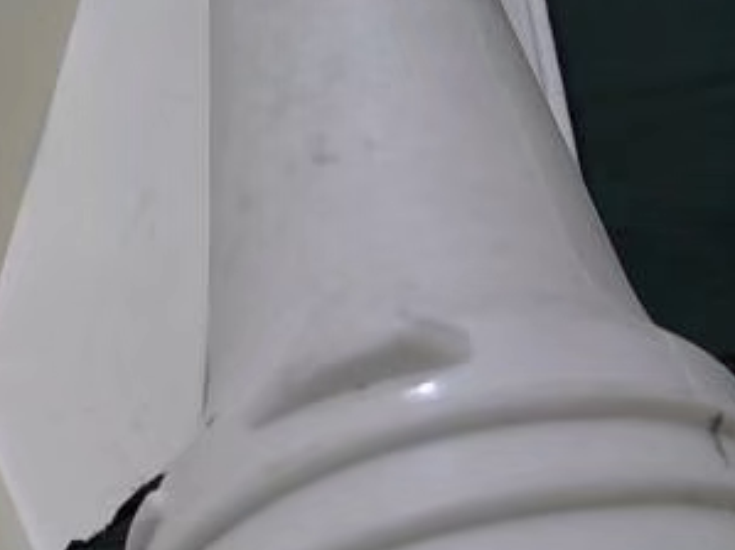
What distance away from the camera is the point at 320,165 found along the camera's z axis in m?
0.07

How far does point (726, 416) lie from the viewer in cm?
6.1

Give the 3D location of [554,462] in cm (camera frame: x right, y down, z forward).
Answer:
(1.1, 1.1, 5.6)

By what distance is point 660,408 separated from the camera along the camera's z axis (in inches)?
2.32

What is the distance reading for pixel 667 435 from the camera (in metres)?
0.06

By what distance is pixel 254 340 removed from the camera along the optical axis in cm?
7.0

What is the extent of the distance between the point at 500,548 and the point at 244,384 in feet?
0.07

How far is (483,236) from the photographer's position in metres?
0.07

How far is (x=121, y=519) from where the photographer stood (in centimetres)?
7.8

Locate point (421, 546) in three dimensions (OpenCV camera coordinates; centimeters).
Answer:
(0.3, 1.5, 5.5)

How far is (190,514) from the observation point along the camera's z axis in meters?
0.06

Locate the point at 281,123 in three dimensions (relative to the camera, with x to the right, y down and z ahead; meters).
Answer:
(-0.007, -0.012, 0.081)

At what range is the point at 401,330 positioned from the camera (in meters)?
0.06
